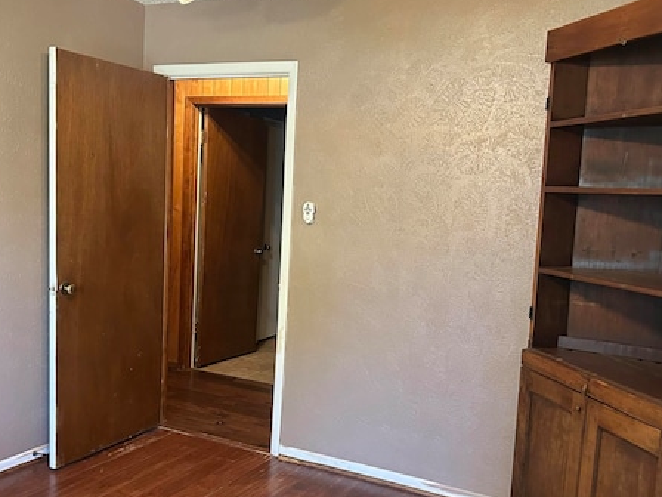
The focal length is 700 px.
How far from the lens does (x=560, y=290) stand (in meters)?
2.92

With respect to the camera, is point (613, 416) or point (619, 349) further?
point (619, 349)

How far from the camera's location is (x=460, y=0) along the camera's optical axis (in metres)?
3.16

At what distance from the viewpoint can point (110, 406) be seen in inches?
144

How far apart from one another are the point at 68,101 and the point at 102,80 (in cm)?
24

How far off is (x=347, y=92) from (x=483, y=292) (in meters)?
1.15

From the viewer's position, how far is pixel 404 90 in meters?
3.29

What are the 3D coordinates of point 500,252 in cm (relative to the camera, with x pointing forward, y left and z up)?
(313, -75, -2)

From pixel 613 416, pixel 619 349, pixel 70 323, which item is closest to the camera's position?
pixel 613 416

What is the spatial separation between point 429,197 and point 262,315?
351cm

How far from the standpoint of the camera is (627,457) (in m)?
2.33

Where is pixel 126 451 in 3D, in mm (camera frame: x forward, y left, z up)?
(3653, 1089, -1081)

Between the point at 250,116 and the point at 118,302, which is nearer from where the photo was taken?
the point at 118,302

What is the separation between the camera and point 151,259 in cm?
389

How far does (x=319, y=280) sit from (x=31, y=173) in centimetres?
147

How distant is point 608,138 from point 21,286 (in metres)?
2.69

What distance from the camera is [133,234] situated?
12.2ft

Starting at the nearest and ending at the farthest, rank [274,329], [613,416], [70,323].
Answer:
[613,416]
[70,323]
[274,329]

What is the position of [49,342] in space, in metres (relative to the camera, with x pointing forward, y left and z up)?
(3.39, 1.38, -0.46)

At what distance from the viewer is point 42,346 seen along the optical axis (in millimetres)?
3448

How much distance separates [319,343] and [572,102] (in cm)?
163

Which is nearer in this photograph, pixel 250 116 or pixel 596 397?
pixel 596 397

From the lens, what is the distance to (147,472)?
340 centimetres
